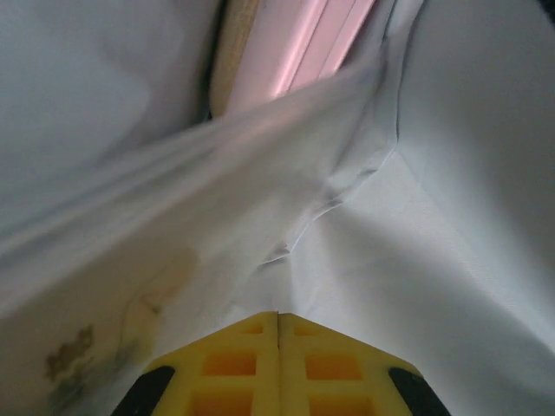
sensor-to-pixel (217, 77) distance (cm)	27
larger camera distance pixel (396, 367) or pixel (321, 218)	pixel (321, 218)
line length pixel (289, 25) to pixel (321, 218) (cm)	10
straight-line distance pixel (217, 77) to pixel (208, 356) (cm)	25
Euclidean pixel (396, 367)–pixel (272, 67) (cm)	17
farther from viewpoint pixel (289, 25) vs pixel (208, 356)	pixel (289, 25)
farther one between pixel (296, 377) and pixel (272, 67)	pixel (272, 67)
